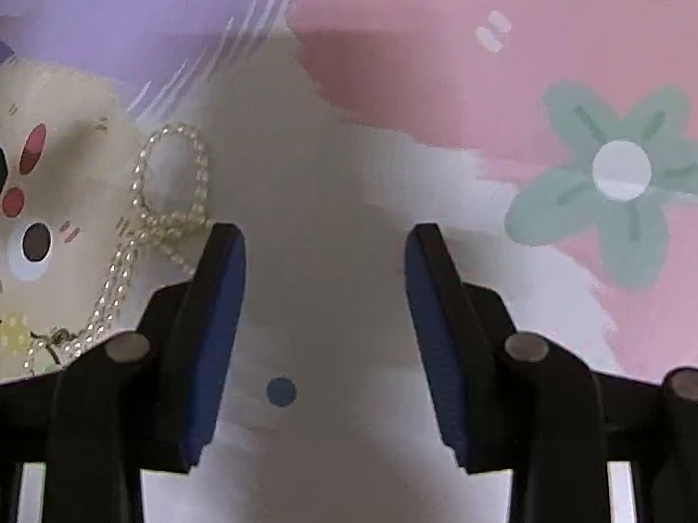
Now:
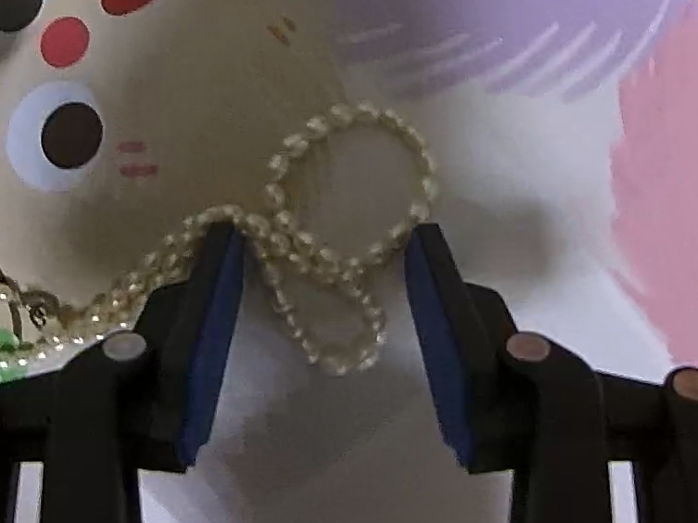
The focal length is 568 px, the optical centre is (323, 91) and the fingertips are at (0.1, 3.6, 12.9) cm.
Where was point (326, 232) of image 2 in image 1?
[170, 204]
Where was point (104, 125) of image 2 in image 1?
[47, 226]
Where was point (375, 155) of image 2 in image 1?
[169, 150]
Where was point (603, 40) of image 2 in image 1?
[264, 3]
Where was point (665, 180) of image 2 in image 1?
[344, 47]
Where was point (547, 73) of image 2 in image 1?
[238, 44]
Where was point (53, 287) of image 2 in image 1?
[64, 325]
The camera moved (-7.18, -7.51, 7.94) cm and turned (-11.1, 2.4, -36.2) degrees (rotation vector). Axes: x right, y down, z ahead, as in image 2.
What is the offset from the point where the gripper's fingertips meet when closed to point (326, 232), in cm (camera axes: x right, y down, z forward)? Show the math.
In image 1: (170, 204)
Lens distortion: small
Without the rotation = (170, 204) rotated by (11.1, -2.4, 36.2) degrees = (142, -20)
Disparity in y = -20 - 232 = -252 px
Pixels from centre = -20 - 91 = -111 px
Depth = (focal length * move down - pixels from centre * move ahead) / disparity = (568 * (-7.51) - (-111) * 7.94) / (-252) = (-4265.68 - (-881.34)) / (-252) = -3384.34 / (-252) = 13.4 cm
Right of the camera = (x - centre x) * depth / focal length = (326 - 323) * 13.4 / 568 = 0.1 cm
Down from the camera = (y - centre y) * depth / focal length = (232 - 91) * 13.4 / 568 = 3.3 cm
Offset = (right, down, depth) - fingertips = (0.1, 3.3, 13.4) - (0.1, 3.6, 12.9) = (0.0, -0.3, 0.5) cm
Would closing now pinch that exact spot? maybe
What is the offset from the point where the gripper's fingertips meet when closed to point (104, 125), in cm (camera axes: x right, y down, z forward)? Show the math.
In image 1: (47, 226)
Lens distortion: large, but it mostly cancels out here
Without the rotation = (47, 226) rotated by (11.1, -2.4, 36.2) degrees = (24, -77)
Disparity in y = -77 - 125 = -202 px
Pixels from centre = -77 - 91 = -168 px
Depth = (focal length * move down - pixels from centre * move ahead) / disparity = (568 * (-7.51) - (-168) * 7.94) / (-202) = (-4265.68 - (-1333.92)) / (-202) = -2931.76 / (-202) = 14.5 cm
Right of the camera ~ -5.9 cm
Down from the camera ~ 0.9 cm
Offset = (right, down, depth) - fingertips = (-5.9, 0.9, 14.5) - (0.1, 3.6, 12.9) = (-6.0, -2.7, 1.6) cm
Would closing now pinch that exact spot? no
